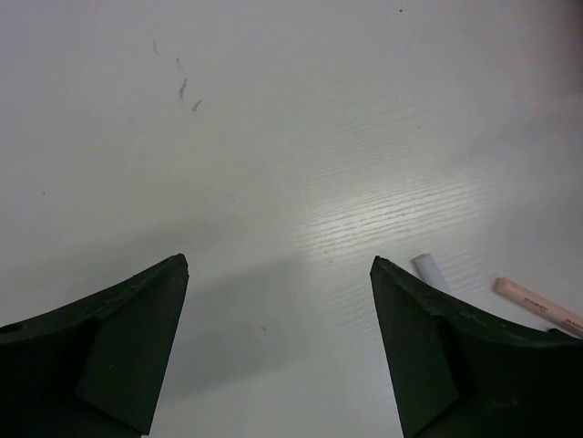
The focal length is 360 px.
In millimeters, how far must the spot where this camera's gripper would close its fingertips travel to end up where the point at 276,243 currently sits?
127

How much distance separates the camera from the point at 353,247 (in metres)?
0.28

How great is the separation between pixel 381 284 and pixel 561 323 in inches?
9.51

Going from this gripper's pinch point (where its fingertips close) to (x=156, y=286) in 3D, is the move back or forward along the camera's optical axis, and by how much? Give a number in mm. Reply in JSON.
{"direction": "back", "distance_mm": 31}

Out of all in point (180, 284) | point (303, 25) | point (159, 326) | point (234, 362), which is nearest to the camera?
point (159, 326)

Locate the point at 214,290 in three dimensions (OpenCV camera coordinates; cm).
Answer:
(-6.1, 5.4, 27.1)

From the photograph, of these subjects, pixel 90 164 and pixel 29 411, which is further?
pixel 90 164

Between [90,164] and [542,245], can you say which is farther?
[542,245]

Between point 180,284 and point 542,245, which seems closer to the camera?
point 180,284

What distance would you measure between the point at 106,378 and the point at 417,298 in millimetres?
82

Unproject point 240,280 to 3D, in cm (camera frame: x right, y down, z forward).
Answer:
(-4.1, 4.6, 27.3)

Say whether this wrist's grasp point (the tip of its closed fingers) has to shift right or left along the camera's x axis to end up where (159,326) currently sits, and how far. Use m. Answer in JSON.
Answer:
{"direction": "left", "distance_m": 0.039}

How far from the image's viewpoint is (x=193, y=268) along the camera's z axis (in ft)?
0.89

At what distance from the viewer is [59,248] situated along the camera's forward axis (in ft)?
0.87

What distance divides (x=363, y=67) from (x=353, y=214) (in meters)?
0.12

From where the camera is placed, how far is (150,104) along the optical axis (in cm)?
27.6

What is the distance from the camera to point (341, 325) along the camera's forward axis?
0.907 feet

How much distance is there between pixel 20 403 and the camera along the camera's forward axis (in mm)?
62

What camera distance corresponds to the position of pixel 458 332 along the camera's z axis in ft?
0.24

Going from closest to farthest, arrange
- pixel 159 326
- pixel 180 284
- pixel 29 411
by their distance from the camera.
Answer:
pixel 29 411 → pixel 159 326 → pixel 180 284

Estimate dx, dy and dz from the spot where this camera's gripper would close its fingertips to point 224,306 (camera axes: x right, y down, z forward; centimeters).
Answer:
(-4.7, 4.7, 12.2)

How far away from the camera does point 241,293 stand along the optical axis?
27.2cm

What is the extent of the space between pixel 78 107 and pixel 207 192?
0.12 meters

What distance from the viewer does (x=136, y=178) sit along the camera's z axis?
0.27 metres

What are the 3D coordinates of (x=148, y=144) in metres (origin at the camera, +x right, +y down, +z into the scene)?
(-0.113, -0.058, 0.274)

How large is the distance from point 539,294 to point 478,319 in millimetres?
264

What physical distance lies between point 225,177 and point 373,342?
173mm
